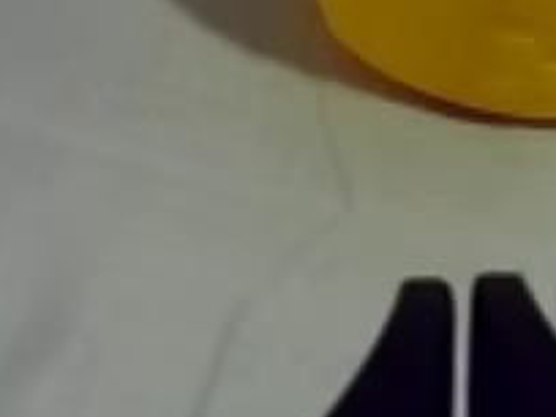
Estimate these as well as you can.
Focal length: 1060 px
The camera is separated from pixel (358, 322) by 33.5 centimeters.
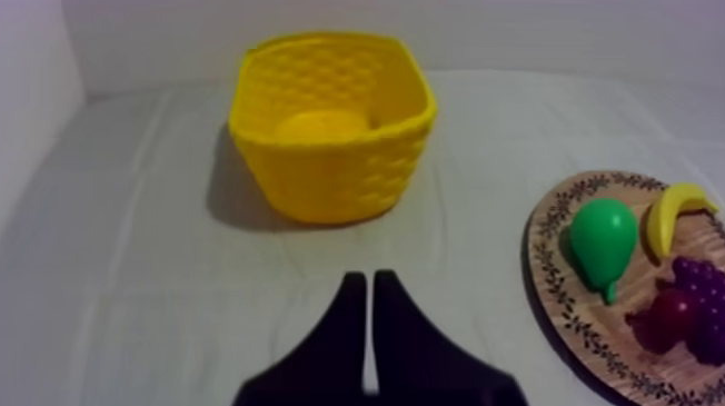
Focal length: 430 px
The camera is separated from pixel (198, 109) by 60.1 centimeters.
